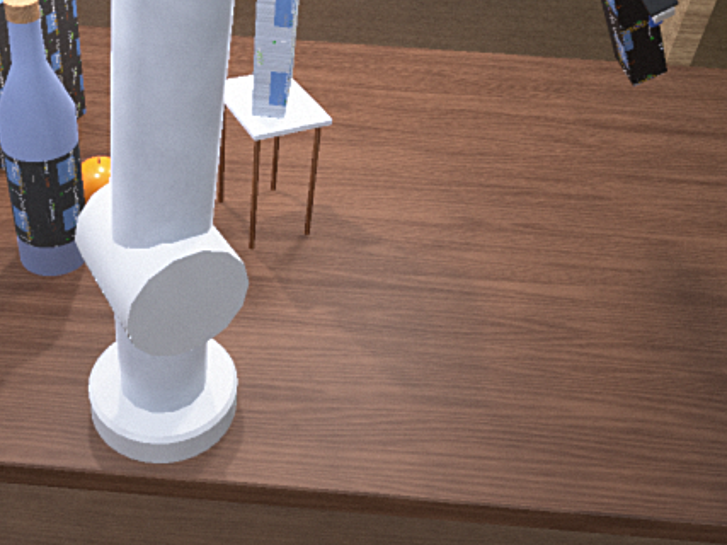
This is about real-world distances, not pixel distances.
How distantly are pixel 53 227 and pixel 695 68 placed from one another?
3.588 ft

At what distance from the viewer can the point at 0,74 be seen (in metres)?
0.865

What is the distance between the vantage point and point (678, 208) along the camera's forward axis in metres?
1.070

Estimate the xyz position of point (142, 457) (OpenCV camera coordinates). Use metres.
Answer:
(-0.188, 0.156, 0.674)

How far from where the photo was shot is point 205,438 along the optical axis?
2.245ft

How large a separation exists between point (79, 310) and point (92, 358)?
6.7 centimetres

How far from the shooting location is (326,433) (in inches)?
28.90

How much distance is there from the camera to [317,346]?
0.809 m

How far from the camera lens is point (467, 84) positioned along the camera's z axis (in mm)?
1258

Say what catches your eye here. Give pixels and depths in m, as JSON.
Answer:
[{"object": "box", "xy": [276, 24], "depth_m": 0.744}, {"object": "bottle", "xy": [40, 149], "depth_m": 0.719}]

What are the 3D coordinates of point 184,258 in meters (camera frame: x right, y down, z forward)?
(-0.126, -0.010, 0.551)

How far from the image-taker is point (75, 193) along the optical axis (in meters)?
0.782

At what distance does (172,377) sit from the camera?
0.652 m
